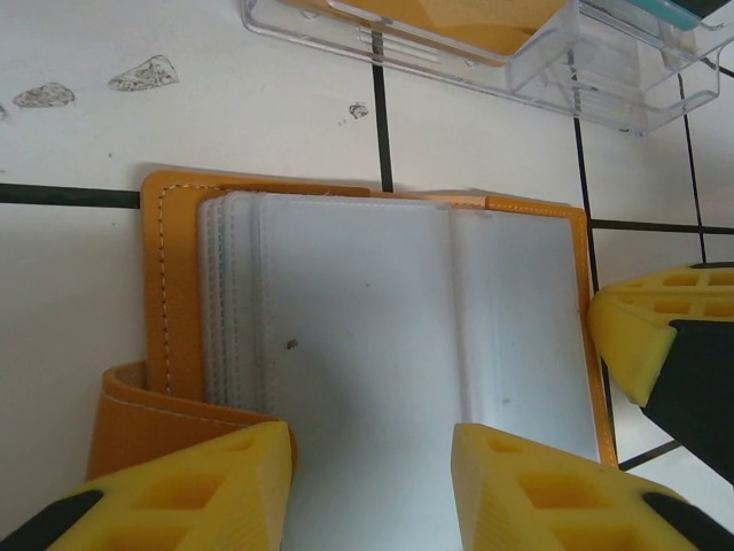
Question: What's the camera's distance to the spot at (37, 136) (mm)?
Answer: About 92 mm.

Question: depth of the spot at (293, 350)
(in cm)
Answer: Roughly 10 cm from the viewpoint.

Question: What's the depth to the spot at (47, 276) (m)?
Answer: Roughly 0.09 m from the viewpoint.

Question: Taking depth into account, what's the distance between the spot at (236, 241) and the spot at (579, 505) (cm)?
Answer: I'd say 8 cm.

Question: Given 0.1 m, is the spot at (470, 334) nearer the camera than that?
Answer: No.

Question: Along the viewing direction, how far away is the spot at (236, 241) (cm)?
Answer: About 10 cm from the camera.

